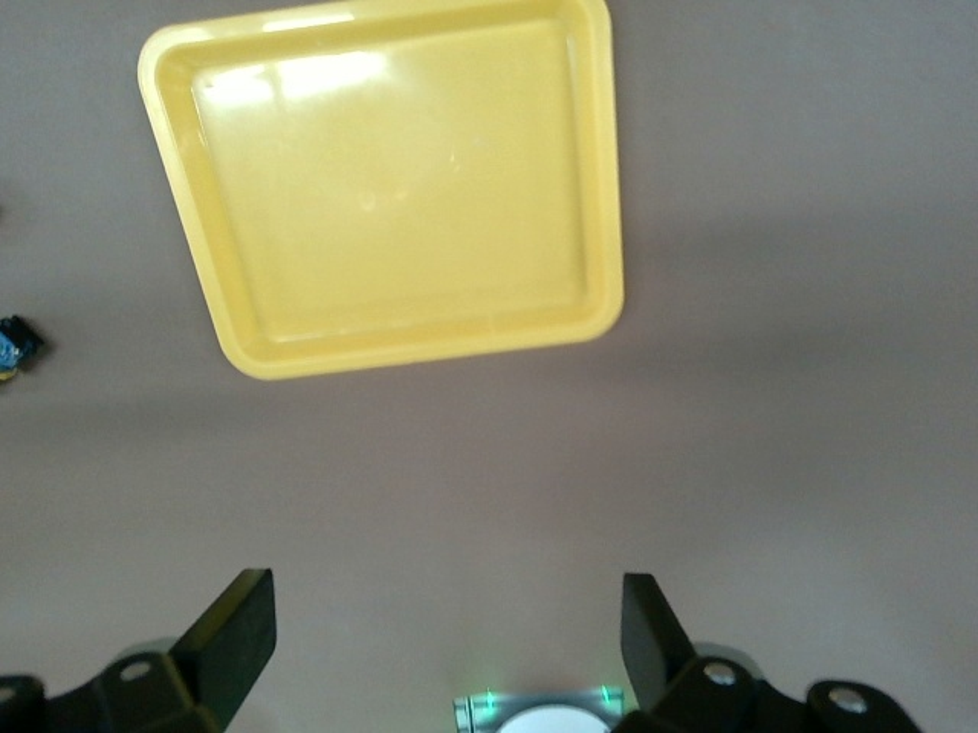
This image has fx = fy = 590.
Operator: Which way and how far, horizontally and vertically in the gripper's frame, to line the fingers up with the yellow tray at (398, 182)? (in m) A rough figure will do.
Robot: Left by 0.06 m; up by 0.17 m
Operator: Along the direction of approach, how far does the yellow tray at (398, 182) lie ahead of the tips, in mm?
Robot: 327 mm
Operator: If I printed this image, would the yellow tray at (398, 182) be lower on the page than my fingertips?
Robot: No
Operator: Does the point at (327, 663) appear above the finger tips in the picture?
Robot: No
